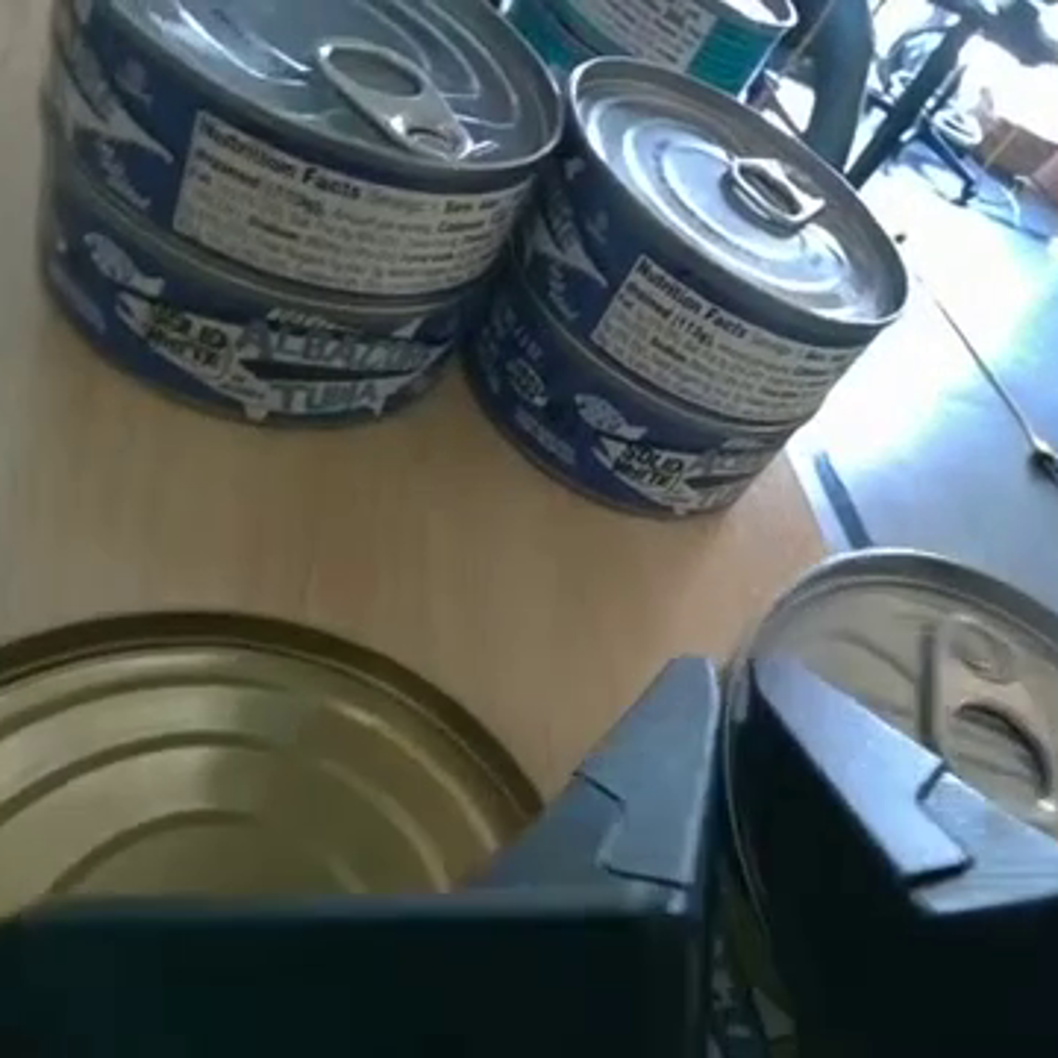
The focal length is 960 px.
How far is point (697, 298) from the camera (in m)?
0.188
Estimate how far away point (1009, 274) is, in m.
3.779
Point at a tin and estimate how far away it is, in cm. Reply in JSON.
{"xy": [712, 260], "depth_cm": 18.3}
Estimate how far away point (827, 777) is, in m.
0.075
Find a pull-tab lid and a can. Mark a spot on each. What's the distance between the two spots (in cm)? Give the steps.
Pull-tab lid: pixel (727, 177), depth ~ 21.3 cm
Can: pixel (321, 133), depth ~ 14.3 cm
Gap in the image plane ~ 6.9 cm
Depth gap = 21.3 - 14.3 = 7.0 cm
Distance = sqrt(gap in the image plane**2 + depth gap**2) = sqrt(6.9**2 + 7.0**2) = 9.8 cm
